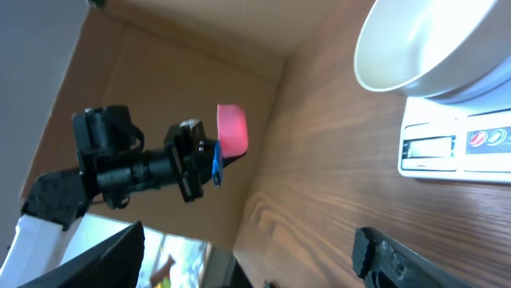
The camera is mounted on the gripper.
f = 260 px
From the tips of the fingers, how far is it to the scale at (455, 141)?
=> 26.3 centimetres
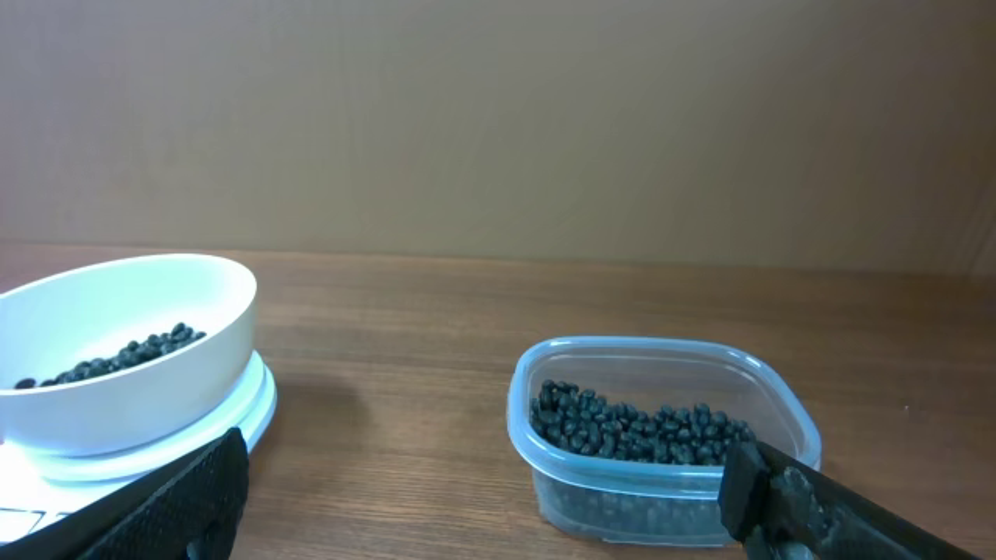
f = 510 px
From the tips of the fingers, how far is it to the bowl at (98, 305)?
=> 39.5 centimetres
